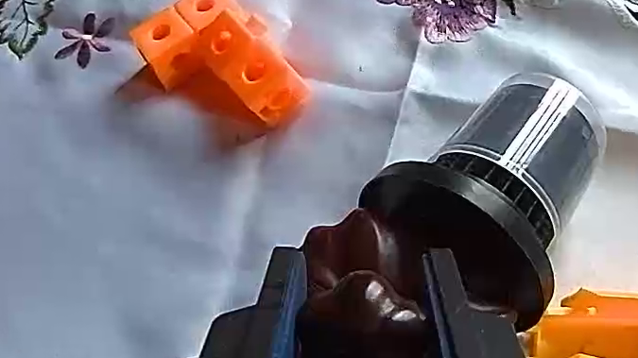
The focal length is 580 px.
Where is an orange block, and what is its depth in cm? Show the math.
Location: (233, 51)
Edges: (209, 23), (294, 113)
Size in the image = √((294 − 209)² + (113 − 23)²) = 124 px
True size ≈ 4.5 cm
Distance = focal length × true size ÷ size in the image = 580 × 4.5 ÷ 124 = 21.0 cm
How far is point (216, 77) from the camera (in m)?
0.213
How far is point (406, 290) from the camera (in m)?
0.119
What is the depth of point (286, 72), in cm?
19.1
